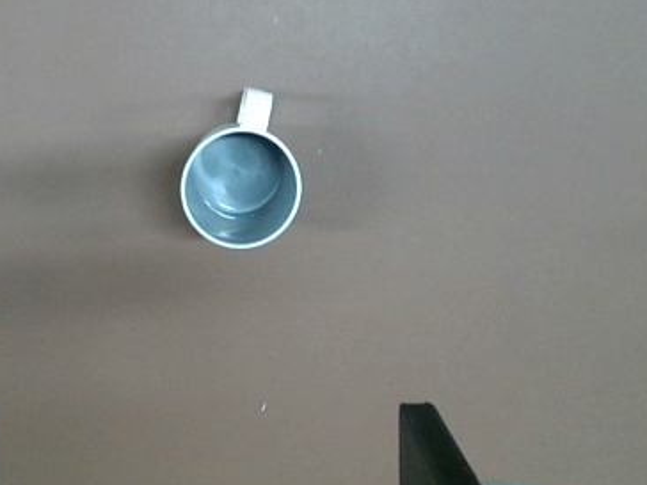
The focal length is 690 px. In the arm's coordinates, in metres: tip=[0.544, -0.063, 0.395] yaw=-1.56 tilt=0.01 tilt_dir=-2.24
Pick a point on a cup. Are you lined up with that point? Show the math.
Cup: at (242, 182)
Where the gripper would land: (220, 180)
Offset right in the picture: about 0.017 m
Offset up in the picture: about -0.001 m
Picture right, in the arm's axes = (cos(yaw), sin(yaw)) = (cos(-1.56), sin(-1.56)) = (0.011, -1.000)
Picture up, in the arm's axes = (-sin(yaw), cos(yaw)) = (1.000, 0.011)
Move = offset right * picture right + offset up * picture up = 0.017 * (0.011, -1.000) + (-0.001) * (1.000, 0.011) = (-0.001, -0.017) m
Target = tip + move = (0.544, -0.063) + (-0.001, -0.017) = (0.543, -0.080) m
Length of the move = sqrt((-0.001)^2 + (-0.017)^2) = 0.017 m
Lined up (within 0.02 m)? 0.017 < 0.02, so yes
